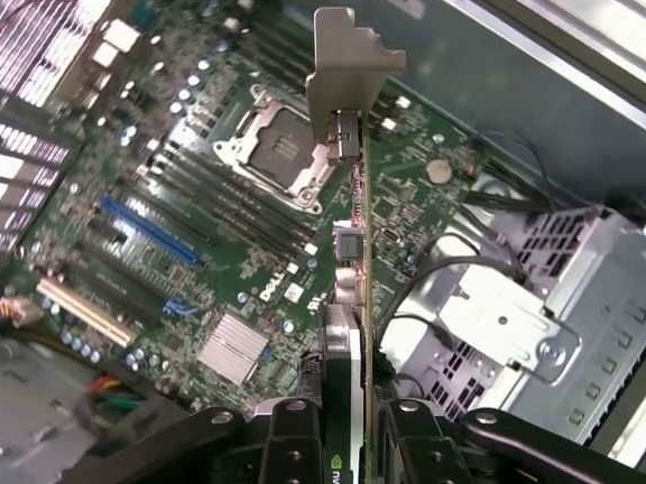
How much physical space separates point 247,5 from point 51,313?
29.5 centimetres

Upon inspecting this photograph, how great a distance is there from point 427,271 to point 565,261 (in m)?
0.09

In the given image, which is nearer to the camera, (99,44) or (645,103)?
(645,103)

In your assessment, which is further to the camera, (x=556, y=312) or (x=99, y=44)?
(x=99, y=44)

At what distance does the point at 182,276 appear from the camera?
0.36 metres

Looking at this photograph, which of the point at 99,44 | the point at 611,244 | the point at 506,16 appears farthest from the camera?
the point at 99,44

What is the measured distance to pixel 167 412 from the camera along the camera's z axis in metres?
0.32

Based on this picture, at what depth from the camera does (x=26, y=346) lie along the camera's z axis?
0.34 m

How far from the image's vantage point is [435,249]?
36.1 centimetres

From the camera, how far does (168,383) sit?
0.35m

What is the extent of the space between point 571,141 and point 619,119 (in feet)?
0.19

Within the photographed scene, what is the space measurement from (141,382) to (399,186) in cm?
25.7

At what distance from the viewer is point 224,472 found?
0.09 m

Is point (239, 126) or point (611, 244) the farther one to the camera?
point (239, 126)

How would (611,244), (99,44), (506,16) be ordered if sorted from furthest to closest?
(99,44)
(611,244)
(506,16)

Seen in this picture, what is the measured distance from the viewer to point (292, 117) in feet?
1.17

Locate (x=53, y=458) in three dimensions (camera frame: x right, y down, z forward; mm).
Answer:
(-158, 127, 255)

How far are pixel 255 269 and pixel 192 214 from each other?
6.8 centimetres

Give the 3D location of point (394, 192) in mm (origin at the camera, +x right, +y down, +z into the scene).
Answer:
(58, -40, 358)

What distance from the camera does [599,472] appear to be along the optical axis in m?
0.08

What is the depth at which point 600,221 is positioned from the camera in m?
0.28

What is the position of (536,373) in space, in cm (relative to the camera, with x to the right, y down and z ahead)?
(13.4, 8.3, 27.5)

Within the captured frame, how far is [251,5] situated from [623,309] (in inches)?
13.61
